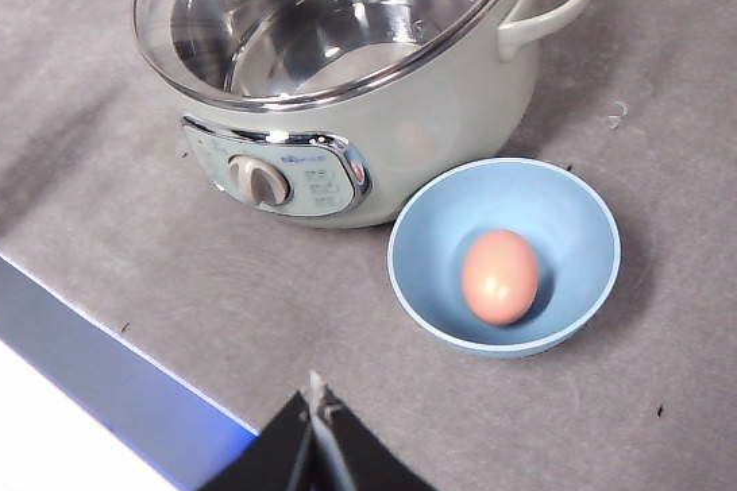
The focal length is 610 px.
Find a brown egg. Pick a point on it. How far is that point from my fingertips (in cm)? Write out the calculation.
Where the fingertips would meet: at (315, 404), depth ~ 13.4 cm
Brown egg: at (501, 277), depth ~ 34.0 cm
Forward = object depth - fingertip depth = 34.0 - 13.4 = 20.6 cm
Right of the fingertips ~ 10.4 cm
Down from the fingertips ~ -3.1 cm
Distance = sqrt(forward**2 + right**2 + down**2) = sqrt(20.6**2 + 10.4**2 + (-3.1)**2) = 23.3 cm
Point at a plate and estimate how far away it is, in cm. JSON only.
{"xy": [425, 256], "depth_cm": 37.0}
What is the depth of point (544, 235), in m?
0.368
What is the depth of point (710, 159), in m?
0.377
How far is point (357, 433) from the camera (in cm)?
10.7
